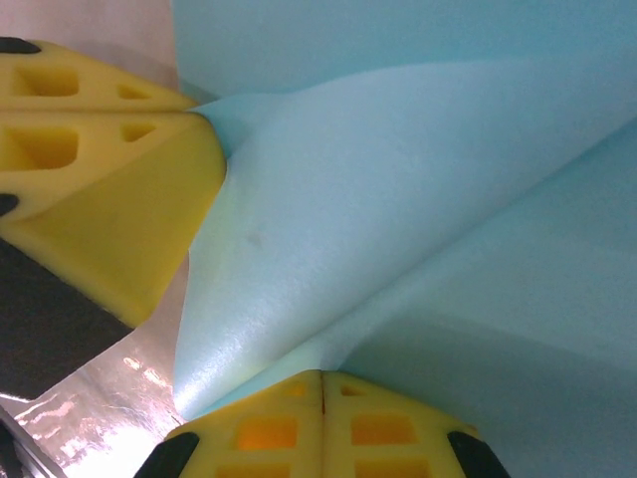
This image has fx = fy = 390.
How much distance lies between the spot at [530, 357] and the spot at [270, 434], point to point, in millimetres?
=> ~47 mm
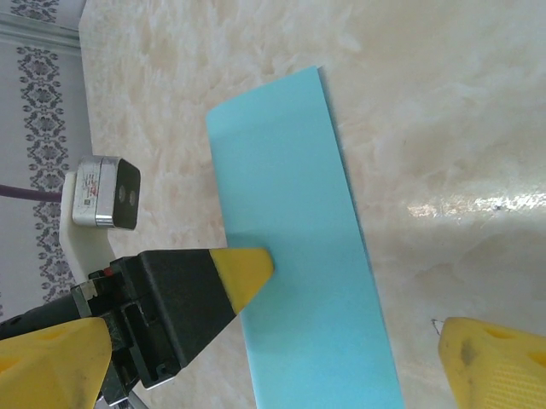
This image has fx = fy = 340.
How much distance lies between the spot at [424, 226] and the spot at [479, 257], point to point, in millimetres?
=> ~26 mm
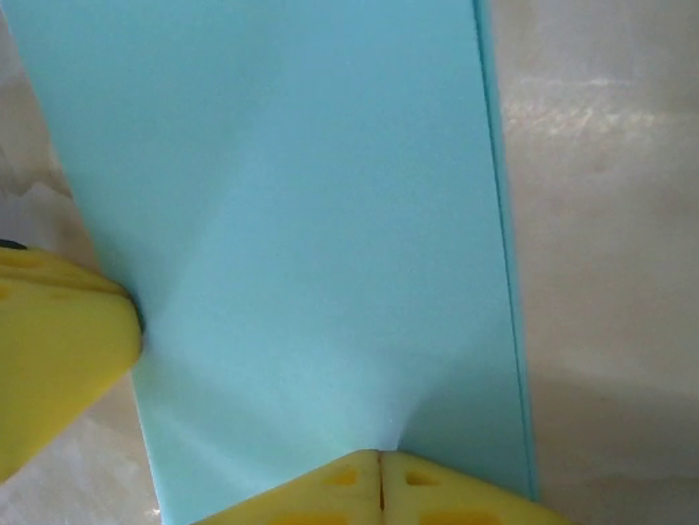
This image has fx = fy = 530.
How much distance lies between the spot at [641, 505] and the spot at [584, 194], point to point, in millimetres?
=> ~42 mm
